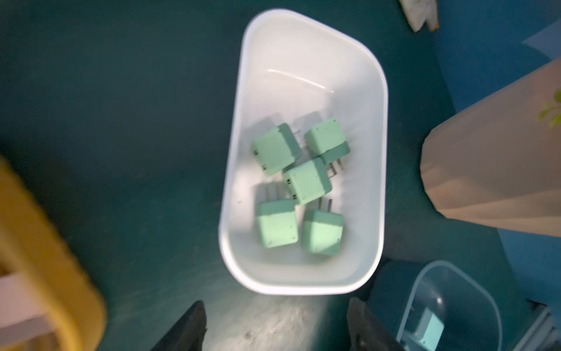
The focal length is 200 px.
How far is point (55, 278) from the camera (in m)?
0.138
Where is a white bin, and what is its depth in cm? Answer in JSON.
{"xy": [304, 45], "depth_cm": 21.4}
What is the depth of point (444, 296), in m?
0.292
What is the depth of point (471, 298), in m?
0.268
